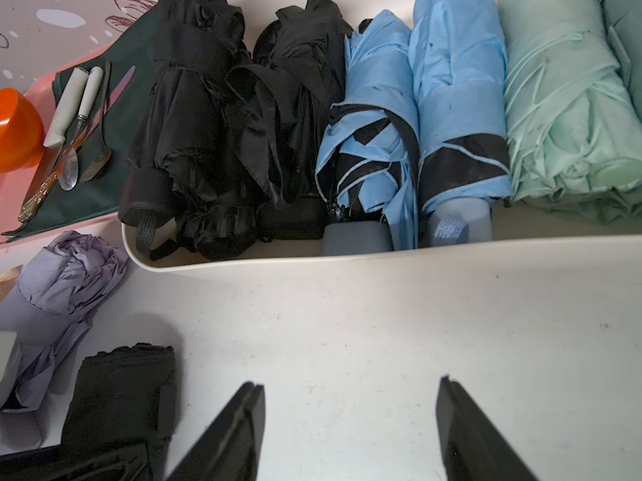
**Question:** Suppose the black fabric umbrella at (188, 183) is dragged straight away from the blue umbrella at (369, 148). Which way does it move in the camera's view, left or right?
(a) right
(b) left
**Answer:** (b) left

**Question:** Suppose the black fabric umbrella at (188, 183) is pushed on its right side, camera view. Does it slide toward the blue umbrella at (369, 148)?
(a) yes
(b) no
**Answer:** (b) no

